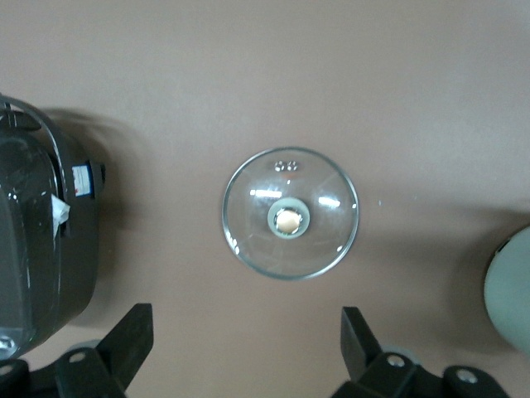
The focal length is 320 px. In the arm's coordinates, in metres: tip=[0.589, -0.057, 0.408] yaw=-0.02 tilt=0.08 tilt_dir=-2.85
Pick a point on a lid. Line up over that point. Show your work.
Lid: at (291, 205)
Going straight down, the gripper lands at: (278, 215)
Error right in the picture ≈ 0.023 m
Error up in the picture ≈ 0.015 m
Picture right, in the arm's axes = (cos(yaw), sin(yaw)) = (cos(-0.02), sin(-0.02)) = (1.000, -0.020)
Picture up, in the arm's axes = (-sin(yaw), cos(yaw)) = (0.020, 1.000)
Move = error right × picture right + error up × picture up = 0.023 × (1.000, -0.020) + 0.015 × (0.020, 1.000) = (0.023, 0.015) m
Goal = tip + move = (0.589, -0.057) + (0.023, 0.015) = (0.612, -0.042) m
Distance to move = √(0.023² + 0.015²) = 0.027 m
Lined up to begin with (within 0.02 m)? 0.027 ≥ 0.02, so no
